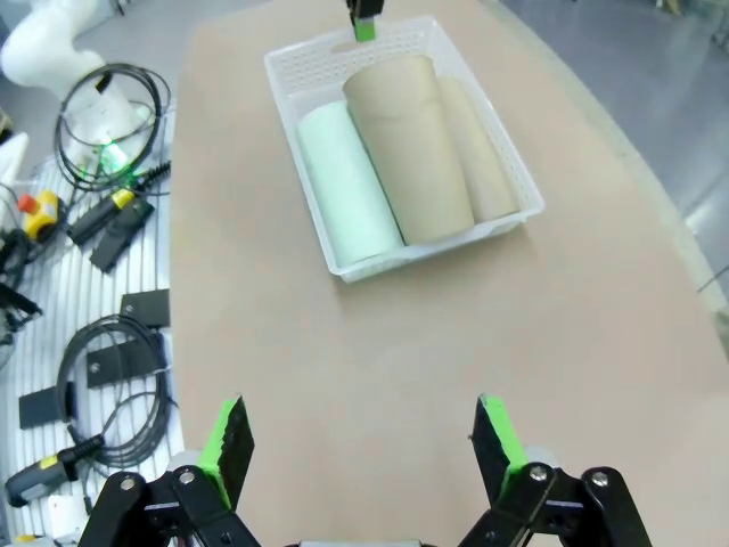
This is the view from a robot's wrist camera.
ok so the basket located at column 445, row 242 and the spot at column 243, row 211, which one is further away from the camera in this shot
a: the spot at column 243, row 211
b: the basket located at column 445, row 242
a
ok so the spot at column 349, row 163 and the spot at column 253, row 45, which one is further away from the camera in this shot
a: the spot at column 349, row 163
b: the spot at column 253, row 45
b
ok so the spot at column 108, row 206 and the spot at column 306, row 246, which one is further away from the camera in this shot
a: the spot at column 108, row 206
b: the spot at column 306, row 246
a
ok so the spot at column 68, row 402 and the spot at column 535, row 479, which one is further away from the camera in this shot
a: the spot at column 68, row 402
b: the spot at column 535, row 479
a
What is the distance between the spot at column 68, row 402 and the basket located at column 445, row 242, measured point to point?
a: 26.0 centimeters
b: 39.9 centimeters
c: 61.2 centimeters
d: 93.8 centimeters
c
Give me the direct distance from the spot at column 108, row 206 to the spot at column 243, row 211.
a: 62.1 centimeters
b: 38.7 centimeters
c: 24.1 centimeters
b
